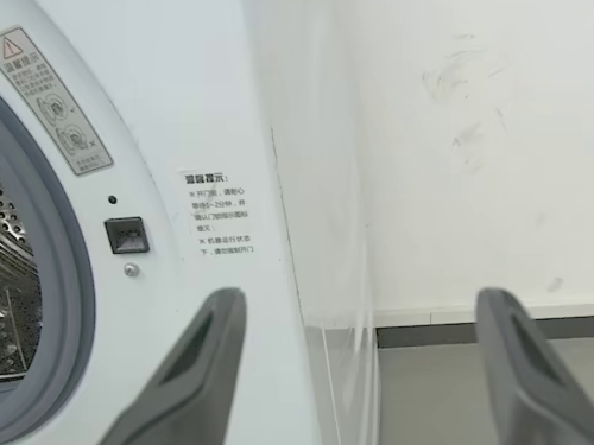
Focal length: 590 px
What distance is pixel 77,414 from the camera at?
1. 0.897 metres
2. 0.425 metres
2
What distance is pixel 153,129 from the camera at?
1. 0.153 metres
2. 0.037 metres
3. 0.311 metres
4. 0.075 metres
3
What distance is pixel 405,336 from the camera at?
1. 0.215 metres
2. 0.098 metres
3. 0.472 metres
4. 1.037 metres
4
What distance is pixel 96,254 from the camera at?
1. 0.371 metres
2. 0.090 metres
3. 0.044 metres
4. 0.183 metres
1
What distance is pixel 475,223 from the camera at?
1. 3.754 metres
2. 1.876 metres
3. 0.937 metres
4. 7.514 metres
3
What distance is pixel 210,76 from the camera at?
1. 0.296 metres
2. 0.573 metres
1
